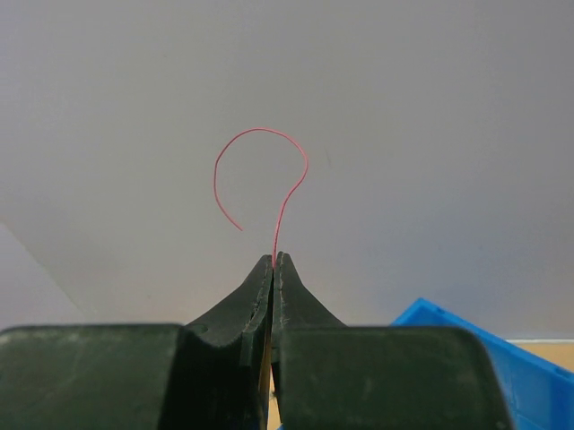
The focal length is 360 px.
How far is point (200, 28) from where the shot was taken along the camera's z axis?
37.6 centimetres

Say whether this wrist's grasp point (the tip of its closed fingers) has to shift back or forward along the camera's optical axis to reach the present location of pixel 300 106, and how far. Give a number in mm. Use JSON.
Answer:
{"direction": "forward", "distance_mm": 248}

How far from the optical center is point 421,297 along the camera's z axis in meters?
0.501

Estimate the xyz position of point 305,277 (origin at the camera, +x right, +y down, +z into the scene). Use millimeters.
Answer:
(26, 92, 549)

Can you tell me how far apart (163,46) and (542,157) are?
16.63 inches

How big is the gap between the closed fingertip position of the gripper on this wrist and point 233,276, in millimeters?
462

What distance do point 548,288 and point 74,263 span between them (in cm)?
80.6

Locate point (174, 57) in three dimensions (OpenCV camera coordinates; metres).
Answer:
(-0.131, -0.184, 0.404)

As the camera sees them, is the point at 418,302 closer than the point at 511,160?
No

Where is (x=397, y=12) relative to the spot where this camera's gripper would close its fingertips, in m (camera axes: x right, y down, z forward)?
(0.105, -0.206, 0.171)

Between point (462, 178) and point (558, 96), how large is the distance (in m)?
0.112

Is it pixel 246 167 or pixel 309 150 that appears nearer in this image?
pixel 309 150

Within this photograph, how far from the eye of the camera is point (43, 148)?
1.806 ft

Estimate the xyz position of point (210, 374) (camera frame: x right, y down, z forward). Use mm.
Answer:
(-10, 20, 44)

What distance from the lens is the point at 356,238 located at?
0.480 meters

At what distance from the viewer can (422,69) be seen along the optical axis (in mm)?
341

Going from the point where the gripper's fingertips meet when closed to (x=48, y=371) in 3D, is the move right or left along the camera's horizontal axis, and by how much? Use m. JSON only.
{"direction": "left", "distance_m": 0.016}

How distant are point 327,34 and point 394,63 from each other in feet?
0.233

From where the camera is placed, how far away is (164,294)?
68.2 centimetres

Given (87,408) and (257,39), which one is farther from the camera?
(257,39)

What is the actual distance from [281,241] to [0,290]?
1.785 feet

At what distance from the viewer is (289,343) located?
0.108ft

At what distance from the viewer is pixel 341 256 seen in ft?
1.656

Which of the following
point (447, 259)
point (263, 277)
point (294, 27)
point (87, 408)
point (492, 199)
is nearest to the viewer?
point (87, 408)

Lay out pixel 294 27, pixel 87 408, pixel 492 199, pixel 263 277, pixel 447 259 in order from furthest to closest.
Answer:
pixel 447 259
pixel 492 199
pixel 294 27
pixel 263 277
pixel 87 408

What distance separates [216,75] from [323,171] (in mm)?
167

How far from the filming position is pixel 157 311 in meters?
0.723
